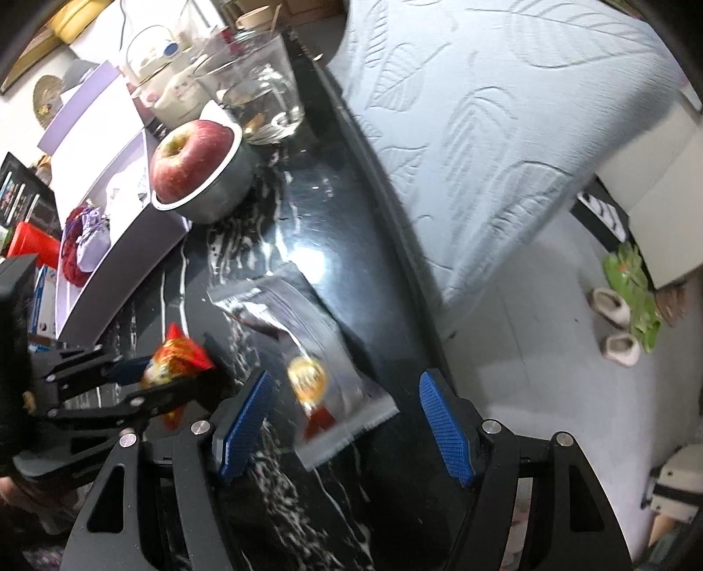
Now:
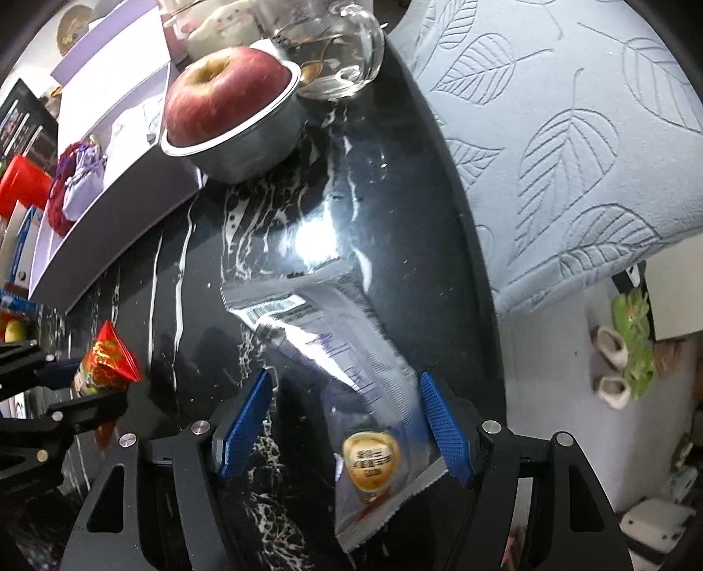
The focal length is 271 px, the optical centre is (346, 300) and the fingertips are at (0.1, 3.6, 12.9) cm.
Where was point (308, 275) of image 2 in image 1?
[267, 276]
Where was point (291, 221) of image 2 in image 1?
[254, 243]
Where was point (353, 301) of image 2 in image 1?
[297, 288]
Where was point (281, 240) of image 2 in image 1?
[250, 257]
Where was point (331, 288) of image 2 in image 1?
[279, 280]
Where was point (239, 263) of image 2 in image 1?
[223, 280]
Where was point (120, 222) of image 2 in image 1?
[130, 266]
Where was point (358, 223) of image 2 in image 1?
[300, 235]
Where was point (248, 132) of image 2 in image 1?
[212, 186]
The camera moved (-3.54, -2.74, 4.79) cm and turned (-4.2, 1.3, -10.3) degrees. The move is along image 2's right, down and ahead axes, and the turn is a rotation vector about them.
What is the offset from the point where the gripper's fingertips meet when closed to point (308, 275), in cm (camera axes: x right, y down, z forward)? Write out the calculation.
Same point in image 1: (267, 276)
Lens distortion: small
With the camera's turn undone = (267, 276) rotated by (4.2, -1.3, 10.3) degrees = (267, 241)
Parallax in x = 267 - 308 = -41 px
Pixels from centre = 267 - 346 = -79 px
Depth = (focal length * move right - pixels from centre * move ahead) / parallax = (271 * (-3.54) - (-79) * 4.79) / (-41) = (-959.34 - (-378.41)) / (-41) = -580.93 / (-41) = 14.2 cm
Right of the camera = (x - centre x) * depth / focal length = (308 - 346) * 14.2 / 271 = -2.0 cm
Down from the camera = (y - centre y) * depth / focal length = (275 - 300) * 14.2 / 271 = -1.3 cm
From the fingertips = (right, down, depth) - fingertips = (-2.0, -1.3, 14.2) - (0.1, 3.6, 12.9) = (-2.1, -4.9, 1.3) cm
Is that point where the fingertips would close? no
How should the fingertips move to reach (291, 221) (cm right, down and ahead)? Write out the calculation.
Same point in image 1: (254, 243)
Lens distortion: too large to triangulate
Depth by eye ≈ 15.6 cm
Right of the camera ≈ -3.3 cm
Down from the camera ≈ -4.7 cm
From the fingertips = (right, down, depth) - fingertips = (-3.3, -4.7, 15.6) - (0.1, 3.6, 12.9) = (-3.4, -8.3, 2.7) cm
Is that point where the fingertips would close? no
